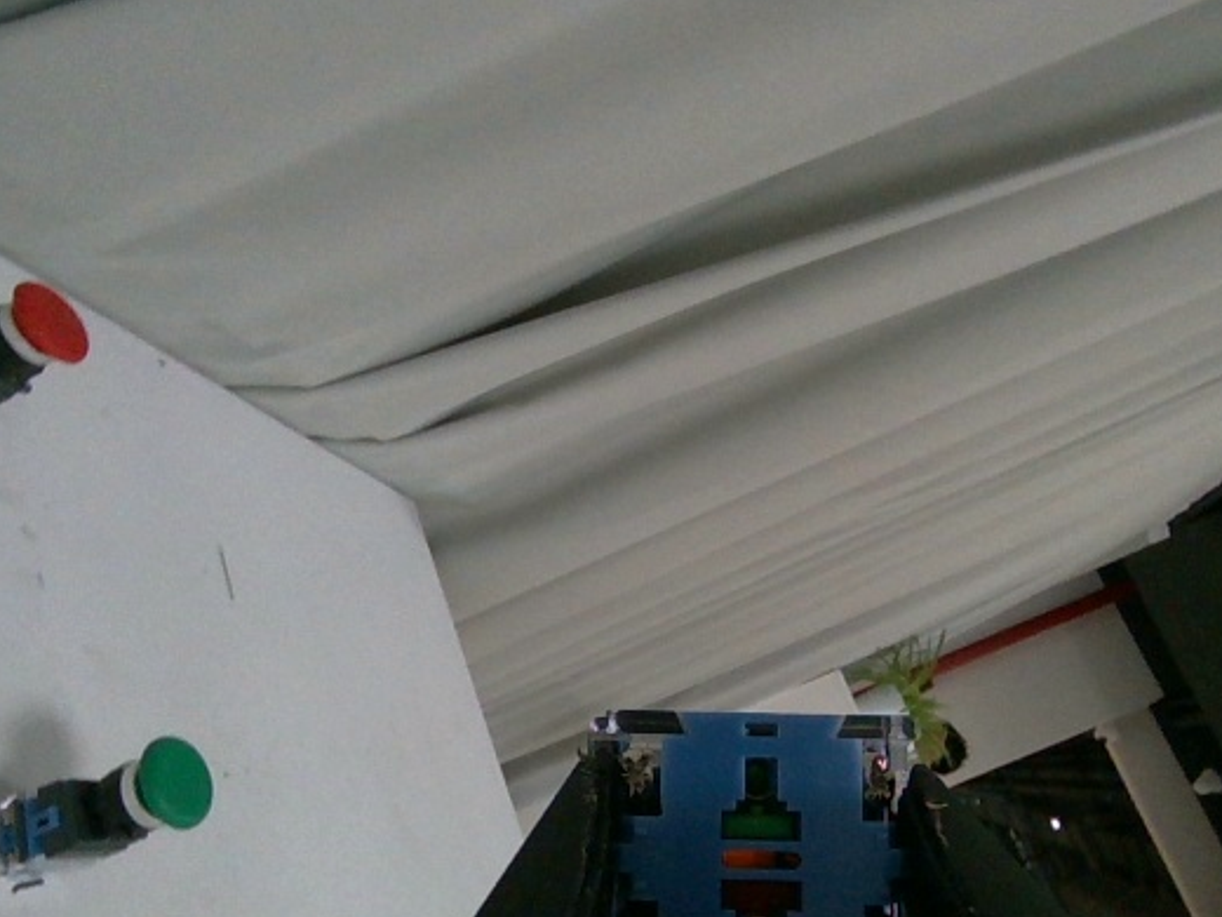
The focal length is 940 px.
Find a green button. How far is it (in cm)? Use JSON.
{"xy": [172, 777], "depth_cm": 37.0}
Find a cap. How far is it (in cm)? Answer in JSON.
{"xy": [48, 323], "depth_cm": 41.4}
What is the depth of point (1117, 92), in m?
0.658
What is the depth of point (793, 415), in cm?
92.9
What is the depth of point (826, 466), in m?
1.045
